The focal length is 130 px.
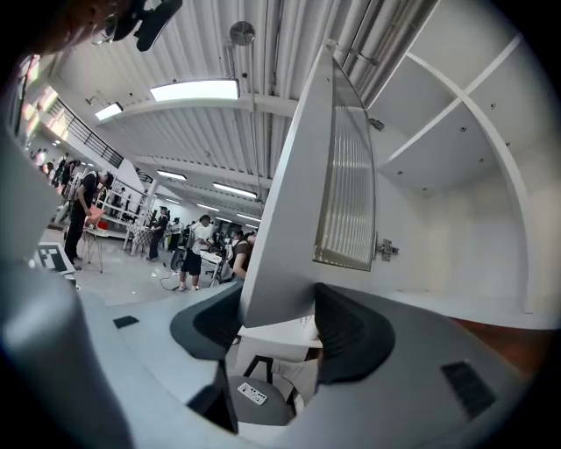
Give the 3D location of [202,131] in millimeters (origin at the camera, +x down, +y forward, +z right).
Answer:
(-1655, 1956, -1400)

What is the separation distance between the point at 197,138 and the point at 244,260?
100.90 inches

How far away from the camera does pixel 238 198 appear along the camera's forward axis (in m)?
4.007

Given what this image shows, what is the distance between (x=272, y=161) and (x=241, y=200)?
6.173 ft

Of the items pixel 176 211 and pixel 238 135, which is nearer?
pixel 238 135

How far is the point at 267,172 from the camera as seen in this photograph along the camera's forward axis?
9.665 feet

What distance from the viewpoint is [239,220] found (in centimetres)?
433.7

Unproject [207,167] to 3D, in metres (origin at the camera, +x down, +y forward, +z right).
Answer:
(-1.458, 3.158, -1.931)

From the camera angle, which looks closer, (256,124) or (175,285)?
(256,124)

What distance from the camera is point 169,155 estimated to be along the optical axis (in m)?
2.895

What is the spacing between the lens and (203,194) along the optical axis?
404.4 cm

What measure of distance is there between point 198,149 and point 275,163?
1816mm

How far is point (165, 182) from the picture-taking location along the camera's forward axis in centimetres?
380.6

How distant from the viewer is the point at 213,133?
2.002m

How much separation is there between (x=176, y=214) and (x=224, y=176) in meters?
2.805

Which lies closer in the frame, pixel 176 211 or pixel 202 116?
pixel 202 116

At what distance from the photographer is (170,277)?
8.211 feet

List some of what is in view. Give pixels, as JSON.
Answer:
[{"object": "door", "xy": [297, 192]}]
